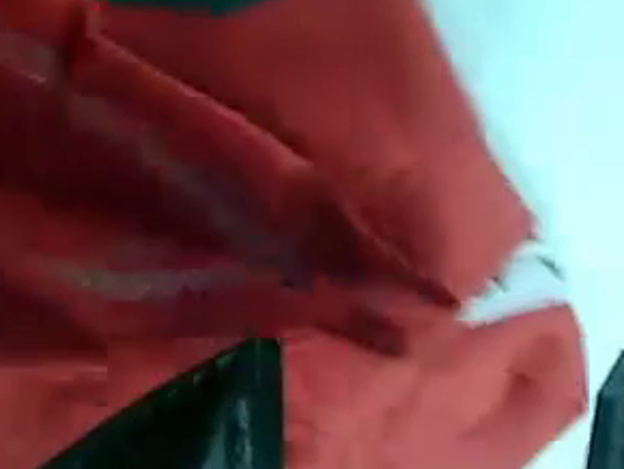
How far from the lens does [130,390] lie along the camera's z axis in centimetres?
14.5

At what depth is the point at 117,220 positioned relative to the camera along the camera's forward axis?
0.472 feet

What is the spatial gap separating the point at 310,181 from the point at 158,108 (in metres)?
0.03

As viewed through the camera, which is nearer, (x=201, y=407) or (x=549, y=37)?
(x=201, y=407)

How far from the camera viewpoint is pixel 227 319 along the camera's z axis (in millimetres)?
147

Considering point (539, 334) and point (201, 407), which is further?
point (539, 334)

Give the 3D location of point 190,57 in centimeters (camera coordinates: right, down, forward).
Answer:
(-1.8, -2.6, 14.3)

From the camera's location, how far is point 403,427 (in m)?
0.15

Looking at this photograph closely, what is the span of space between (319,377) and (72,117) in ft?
0.17

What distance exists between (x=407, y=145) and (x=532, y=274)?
2.8 centimetres

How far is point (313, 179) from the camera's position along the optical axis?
14.7 centimetres

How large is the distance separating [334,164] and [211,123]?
0.064 feet

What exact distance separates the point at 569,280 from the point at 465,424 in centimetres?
3.6

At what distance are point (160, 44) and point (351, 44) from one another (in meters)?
0.03

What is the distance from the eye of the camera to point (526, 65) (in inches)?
6.44

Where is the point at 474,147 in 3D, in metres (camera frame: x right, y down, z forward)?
(0.025, -0.013, 0.151)

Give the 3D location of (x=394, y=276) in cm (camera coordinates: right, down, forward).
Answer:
(1.3, 0.6, 14.9)

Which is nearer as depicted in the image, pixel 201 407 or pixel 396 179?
pixel 201 407

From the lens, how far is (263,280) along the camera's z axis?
148mm

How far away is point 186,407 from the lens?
0.12m

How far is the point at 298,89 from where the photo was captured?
14.5 centimetres
